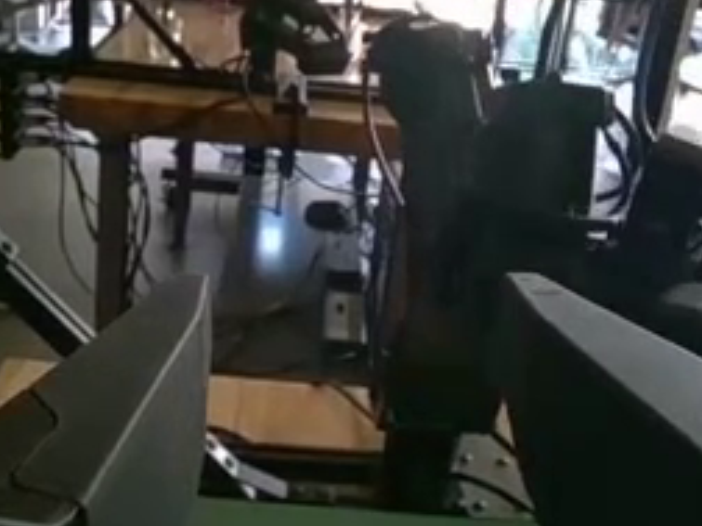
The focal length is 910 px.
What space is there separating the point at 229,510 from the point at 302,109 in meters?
1.075

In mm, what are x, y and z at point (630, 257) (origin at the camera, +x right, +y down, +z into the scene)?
(133, -4, 442)

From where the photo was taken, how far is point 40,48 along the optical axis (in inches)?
69.30

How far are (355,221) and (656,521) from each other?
2896 mm

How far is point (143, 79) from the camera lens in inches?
68.70

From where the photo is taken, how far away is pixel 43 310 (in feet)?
2.040

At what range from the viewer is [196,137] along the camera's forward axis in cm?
167.6

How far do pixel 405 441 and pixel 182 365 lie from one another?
62.3 centimetres

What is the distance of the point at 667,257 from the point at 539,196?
0.232 ft

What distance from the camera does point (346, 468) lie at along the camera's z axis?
2.495ft

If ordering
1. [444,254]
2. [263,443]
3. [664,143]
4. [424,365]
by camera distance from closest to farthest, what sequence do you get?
[664,143], [444,254], [424,365], [263,443]

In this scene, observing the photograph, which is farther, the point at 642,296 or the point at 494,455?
the point at 494,455

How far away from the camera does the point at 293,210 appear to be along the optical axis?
10.131 ft

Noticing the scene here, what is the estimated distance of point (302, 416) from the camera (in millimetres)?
822

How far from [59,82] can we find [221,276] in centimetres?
102.8

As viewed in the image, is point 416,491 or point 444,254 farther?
point 416,491

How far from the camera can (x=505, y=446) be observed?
706 mm

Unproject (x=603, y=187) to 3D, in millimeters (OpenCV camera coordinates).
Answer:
(127, -39, 466)

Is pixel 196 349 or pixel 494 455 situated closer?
pixel 196 349

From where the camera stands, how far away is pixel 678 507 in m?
0.074

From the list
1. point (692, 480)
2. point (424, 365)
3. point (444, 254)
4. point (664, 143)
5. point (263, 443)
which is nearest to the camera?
point (692, 480)

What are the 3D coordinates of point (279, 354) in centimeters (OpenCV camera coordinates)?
(-18.4, 22.7, 231.5)

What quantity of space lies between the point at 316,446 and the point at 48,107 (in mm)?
1227
